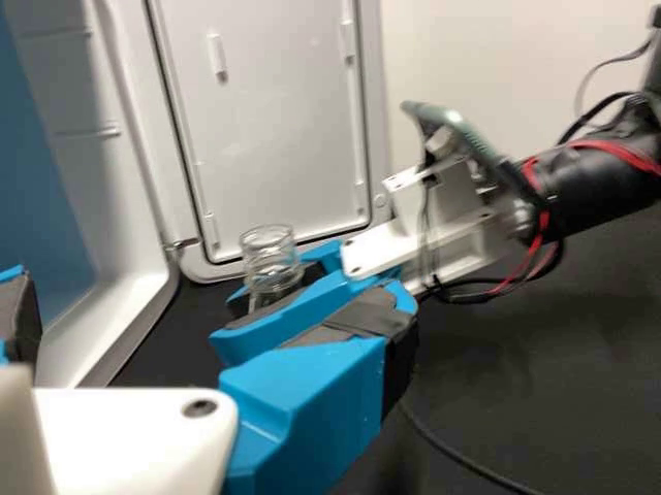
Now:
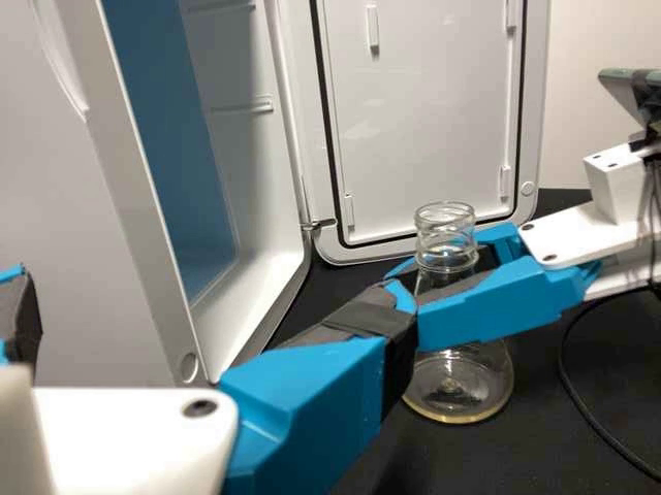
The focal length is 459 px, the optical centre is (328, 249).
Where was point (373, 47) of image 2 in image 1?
[219, 74]
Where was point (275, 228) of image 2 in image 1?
[136, 250]
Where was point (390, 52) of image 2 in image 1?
[239, 78]
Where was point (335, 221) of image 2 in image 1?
[198, 240]
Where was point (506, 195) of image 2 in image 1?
[361, 207]
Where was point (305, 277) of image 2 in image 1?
[171, 297]
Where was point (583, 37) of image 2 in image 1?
[420, 65]
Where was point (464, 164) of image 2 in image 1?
[320, 181]
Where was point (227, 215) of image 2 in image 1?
[83, 239]
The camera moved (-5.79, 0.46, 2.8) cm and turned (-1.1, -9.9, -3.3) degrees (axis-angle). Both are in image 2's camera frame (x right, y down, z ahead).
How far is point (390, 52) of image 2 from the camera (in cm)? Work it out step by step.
Match in image 1: (239, 78)
Lens distortion: small
With the camera's turn undone = (239, 78) rotated by (1.1, 9.9, 3.3) degrees = (329, 68)
Shift in x = 329 - 390 = -61 px
Pixels from centre = 329 - 328 = 1 px
Depth = (focal length * move right - pixels from centre * move ahead) / shift = (459 * (-5.79) - 1 * 2.8) / (-61) = (-2657.61 - 2.8) / (-61) = -2660.41 / (-61) = 43.6 cm
